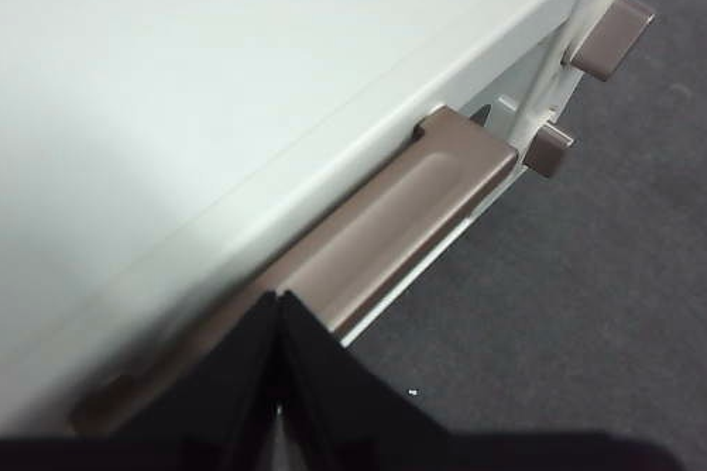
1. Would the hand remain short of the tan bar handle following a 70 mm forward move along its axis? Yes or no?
no
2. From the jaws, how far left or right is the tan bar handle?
15 mm right
